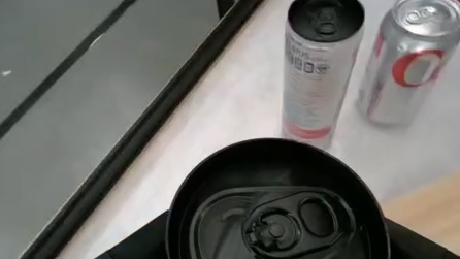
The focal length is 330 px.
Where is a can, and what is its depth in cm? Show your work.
Position in the image: (326, 11)
Opposite edges: (285, 56), (350, 75)
Apparent span = sqrt((350 - 285)**2 + (75 - 56)**2) = 68 px
Physical span ~ 5.3 cm
Depth = focal length * physical span / apparent span = 330 * 5.3 / 68 = 25.7 cm
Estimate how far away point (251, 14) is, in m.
0.475
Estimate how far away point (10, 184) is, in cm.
146.2
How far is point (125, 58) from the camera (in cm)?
172.0
